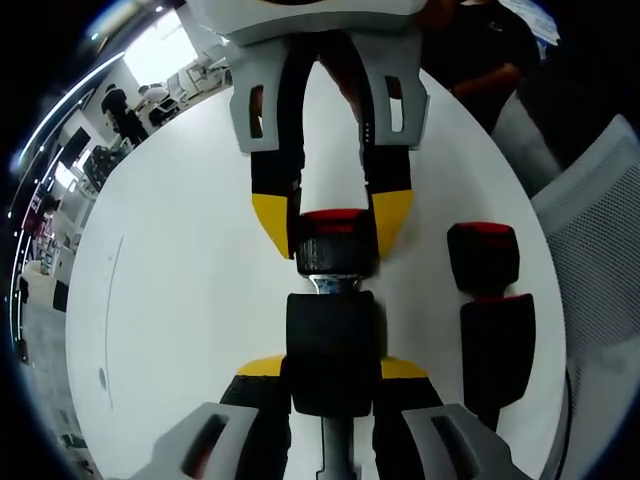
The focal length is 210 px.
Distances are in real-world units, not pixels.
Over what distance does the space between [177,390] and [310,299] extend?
16.7cm

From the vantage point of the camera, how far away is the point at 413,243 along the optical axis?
0.147 meters

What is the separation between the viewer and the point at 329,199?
0.570 feet

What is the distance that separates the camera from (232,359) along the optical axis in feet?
0.445

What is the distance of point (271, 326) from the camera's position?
14.2 cm

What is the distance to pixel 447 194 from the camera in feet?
0.517

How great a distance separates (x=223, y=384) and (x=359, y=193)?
193mm

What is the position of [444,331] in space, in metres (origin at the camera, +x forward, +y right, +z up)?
(0.120, 0.077, -0.052)

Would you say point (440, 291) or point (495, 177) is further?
point (495, 177)

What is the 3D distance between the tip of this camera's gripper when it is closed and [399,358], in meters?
0.043

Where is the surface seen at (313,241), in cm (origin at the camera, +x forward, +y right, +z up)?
(12.9, -0.9, 0.8)

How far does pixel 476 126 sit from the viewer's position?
188 millimetres

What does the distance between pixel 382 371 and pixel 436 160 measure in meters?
0.188

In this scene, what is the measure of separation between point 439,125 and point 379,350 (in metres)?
0.248

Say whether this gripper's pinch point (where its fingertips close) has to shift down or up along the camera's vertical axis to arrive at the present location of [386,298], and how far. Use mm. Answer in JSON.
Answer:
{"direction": "up", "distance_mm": 29}

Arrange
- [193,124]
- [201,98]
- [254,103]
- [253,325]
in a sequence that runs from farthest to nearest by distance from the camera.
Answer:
[201,98], [193,124], [253,325], [254,103]

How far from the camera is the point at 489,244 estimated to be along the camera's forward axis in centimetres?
10.5

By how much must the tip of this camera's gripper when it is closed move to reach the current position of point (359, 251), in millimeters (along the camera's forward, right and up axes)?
(9, 14, 60)

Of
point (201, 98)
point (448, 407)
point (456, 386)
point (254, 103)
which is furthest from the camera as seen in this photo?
point (201, 98)

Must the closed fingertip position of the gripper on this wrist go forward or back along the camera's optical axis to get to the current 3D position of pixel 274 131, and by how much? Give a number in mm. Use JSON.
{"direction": "back", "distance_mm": 29}

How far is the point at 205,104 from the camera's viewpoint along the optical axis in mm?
380

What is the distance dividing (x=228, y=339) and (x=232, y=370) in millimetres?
25

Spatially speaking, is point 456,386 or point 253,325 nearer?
point 456,386

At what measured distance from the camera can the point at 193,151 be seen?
26.3cm

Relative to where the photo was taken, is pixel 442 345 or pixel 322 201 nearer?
pixel 442 345

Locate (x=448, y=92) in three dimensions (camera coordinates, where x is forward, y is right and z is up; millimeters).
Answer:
(227, 194, 263)

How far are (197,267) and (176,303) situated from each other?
0.043 metres
